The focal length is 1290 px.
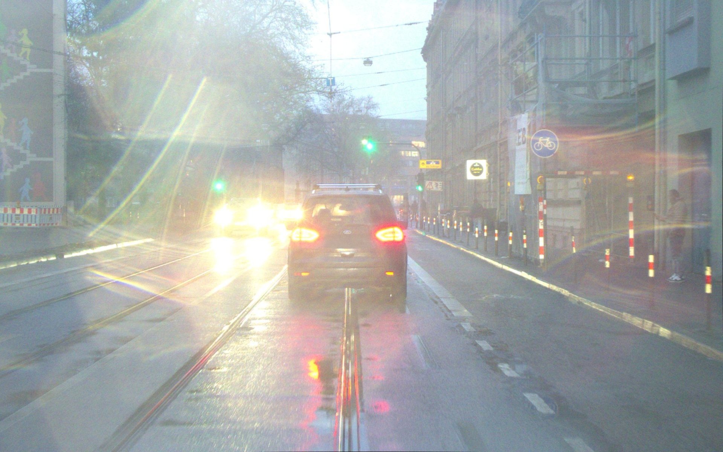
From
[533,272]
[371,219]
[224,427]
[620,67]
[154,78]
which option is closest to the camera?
[224,427]

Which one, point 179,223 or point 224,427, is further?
point 179,223

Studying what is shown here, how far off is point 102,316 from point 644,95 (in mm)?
16829

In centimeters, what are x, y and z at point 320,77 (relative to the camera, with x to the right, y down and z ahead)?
(-135, -495, 4473)

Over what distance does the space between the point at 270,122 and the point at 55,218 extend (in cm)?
1915

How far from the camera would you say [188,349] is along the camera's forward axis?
13515 millimetres

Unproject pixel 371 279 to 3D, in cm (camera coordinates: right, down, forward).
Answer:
(17, 84, 1893)

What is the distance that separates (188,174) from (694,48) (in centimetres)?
3939

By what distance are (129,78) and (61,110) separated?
27.9 feet

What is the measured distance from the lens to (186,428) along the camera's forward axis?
874 centimetres

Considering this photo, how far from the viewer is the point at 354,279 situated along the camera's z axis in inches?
743

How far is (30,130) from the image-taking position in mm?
61491

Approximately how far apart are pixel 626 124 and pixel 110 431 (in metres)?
22.4

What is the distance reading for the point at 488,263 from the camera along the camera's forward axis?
2761 centimetres

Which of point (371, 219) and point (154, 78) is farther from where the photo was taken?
point (154, 78)

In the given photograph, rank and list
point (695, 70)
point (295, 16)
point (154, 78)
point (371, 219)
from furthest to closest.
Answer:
point (154, 78) → point (295, 16) → point (695, 70) → point (371, 219)

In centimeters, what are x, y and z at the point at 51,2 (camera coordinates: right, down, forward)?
(-1466, -1039, 6150)

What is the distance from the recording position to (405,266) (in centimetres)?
1887

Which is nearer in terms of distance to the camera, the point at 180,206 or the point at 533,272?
the point at 533,272

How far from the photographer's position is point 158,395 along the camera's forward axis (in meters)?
10.2

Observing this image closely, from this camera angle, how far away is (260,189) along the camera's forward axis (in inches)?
741

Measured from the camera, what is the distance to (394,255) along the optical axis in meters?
18.9

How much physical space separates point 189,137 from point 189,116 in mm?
970
